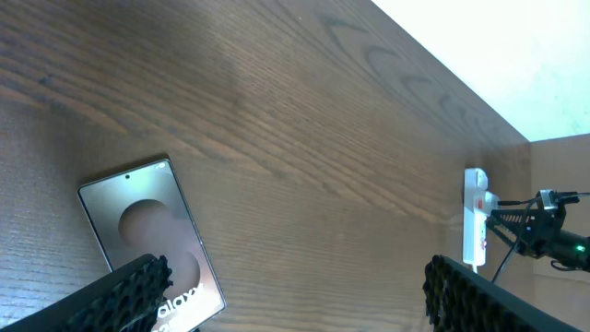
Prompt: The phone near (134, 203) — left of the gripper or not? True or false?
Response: true

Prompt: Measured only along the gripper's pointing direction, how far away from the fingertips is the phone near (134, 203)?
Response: 6.1 in

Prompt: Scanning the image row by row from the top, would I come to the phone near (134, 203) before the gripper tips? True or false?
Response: true

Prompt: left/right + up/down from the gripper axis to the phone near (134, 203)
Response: left by 5.8 in; down by 3.0 in

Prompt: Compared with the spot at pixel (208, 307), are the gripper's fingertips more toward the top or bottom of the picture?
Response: top

